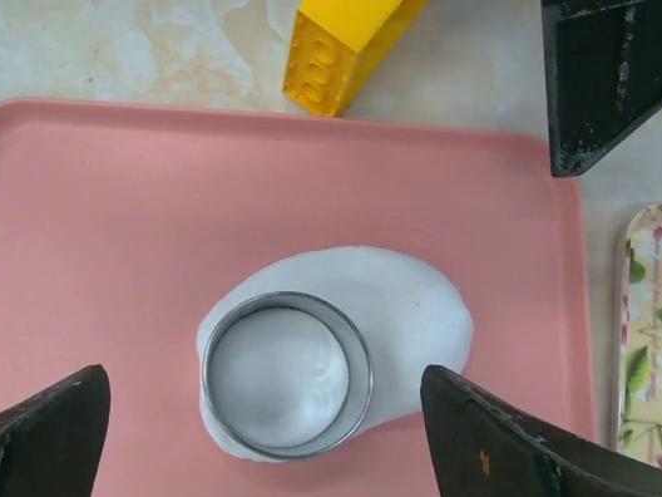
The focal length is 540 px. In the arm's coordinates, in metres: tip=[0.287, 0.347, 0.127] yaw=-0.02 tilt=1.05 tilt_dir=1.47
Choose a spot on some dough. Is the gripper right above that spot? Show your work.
Dough: pixel (406, 314)
Where the gripper would land: (236, 389)
Error right in the picture: about 0.071 m
Error up in the picture: about 0.032 m
Picture right, in the arm's axes = (cos(yaw), sin(yaw)) = (cos(-0.02), sin(-0.02)) = (1.000, -0.020)
Picture up, in the arm's axes = (-sin(yaw), cos(yaw)) = (0.020, 1.000)
Move = error right * picture right + error up * picture up = 0.071 * (1.000, -0.020) + 0.032 * (0.020, 1.000) = (0.072, 0.031) m
New position = tip + move = (0.287, 0.347) + (0.072, 0.031) = (0.359, 0.378) m
Distance to move = sqrt(0.072^2 + 0.031^2) = 0.078 m
Lined up (within 0.02 m)? 0.078 >= 0.02, so no
